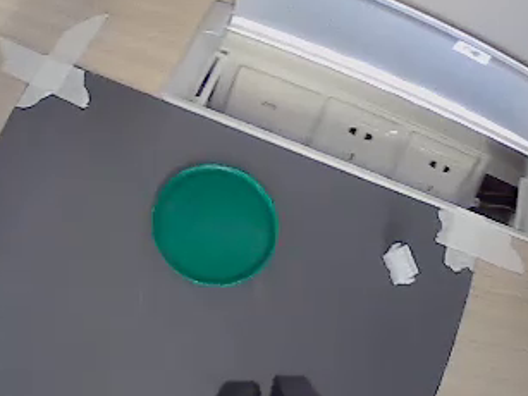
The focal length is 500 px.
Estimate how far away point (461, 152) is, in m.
0.481
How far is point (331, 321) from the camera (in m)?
0.313
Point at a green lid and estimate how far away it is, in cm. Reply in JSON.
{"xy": [215, 221], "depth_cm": 33.2}
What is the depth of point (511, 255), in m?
0.352
